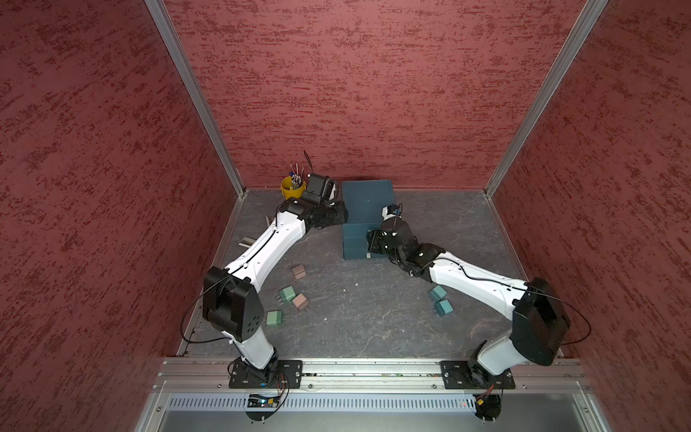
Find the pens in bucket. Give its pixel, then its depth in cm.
(296, 178), 103.4 cm
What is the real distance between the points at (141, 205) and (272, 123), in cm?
51.6
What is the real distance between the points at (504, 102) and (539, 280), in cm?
73.7
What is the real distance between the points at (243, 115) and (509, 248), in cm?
119.0
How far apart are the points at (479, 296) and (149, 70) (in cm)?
99.7
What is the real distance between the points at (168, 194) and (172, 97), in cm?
30.1
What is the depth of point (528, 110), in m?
0.96
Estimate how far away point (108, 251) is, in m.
0.59
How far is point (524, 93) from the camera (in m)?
0.92
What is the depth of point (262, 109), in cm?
95.8
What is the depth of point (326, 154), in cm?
111.9
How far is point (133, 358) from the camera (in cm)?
66.5
